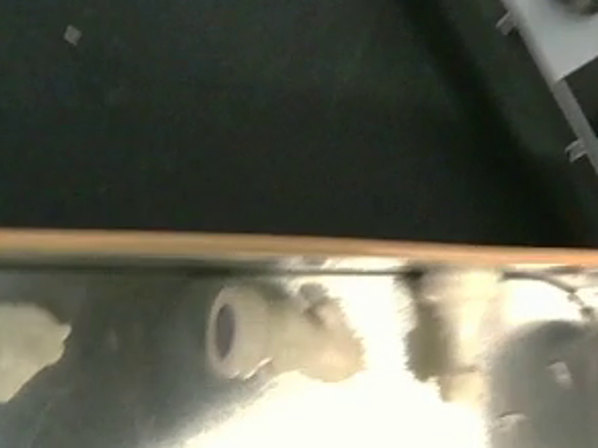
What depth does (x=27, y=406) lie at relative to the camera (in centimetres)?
15.8

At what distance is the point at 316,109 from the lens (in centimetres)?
18.1

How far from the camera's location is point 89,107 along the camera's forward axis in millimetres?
171

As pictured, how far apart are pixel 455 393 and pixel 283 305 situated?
0.045 metres

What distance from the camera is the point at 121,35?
0.573 ft

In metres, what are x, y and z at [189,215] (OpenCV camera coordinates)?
(-0.022, -0.001, 0.172)

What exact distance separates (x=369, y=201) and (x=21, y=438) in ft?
0.277

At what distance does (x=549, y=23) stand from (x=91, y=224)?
0.107 m

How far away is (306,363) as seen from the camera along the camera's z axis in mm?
168

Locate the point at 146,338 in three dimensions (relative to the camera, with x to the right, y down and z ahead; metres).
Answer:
(-0.029, 0.023, 0.164)

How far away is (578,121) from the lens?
0.582 feet

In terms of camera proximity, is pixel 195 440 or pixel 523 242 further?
pixel 523 242

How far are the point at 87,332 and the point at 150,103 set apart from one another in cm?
4.8

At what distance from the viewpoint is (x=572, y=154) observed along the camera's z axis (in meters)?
0.176

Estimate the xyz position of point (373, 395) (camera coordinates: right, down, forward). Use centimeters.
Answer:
(1.6, 3.7, 17.2)

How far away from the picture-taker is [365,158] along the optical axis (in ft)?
0.596

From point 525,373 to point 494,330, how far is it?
13 mm

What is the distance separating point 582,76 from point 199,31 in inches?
3.33

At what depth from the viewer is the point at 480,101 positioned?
0.598 feet

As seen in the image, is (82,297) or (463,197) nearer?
(82,297)
